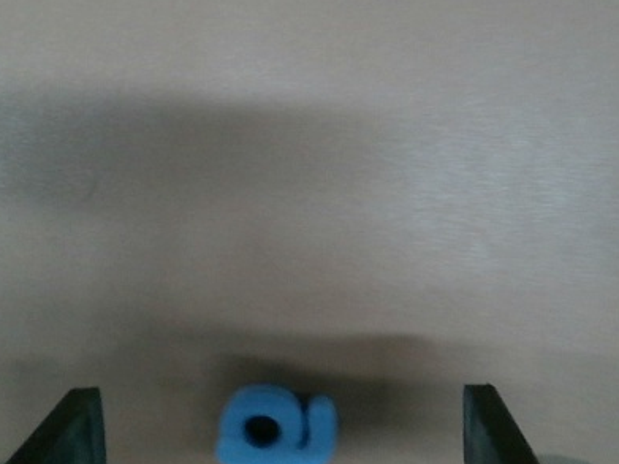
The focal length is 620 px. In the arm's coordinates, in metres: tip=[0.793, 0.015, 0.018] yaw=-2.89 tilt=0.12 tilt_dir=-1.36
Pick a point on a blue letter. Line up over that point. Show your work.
Blue letter: pixel (273, 433)
Where the gripper would land: (285, 385)
Gap right in the picture ≈ -0.005 m
Gap up in the picture ≈ -0.014 m
Picture right, in the arm's axes = (cos(yaw), sin(yaw)) = (cos(-2.89), sin(-2.89)) = (-0.969, -0.249)
Picture up, in the arm's axes = (-sin(yaw), cos(yaw)) = (0.249, -0.969)
Move = gap right * picture right + gap up * picture up = -0.005 * (-0.969, -0.249) + (-0.014) * (0.249, -0.969) = (0.001, 0.015) m
New position = tip + move = (0.793, 0.015) + (0.001, 0.015) = (0.794, 0.030) m
Distance to move = sqrt(0.001^2 + 0.015^2) = 0.015 m
Lined up to begin with (within 0.02 m)? 0.015 < 0.02, so yes
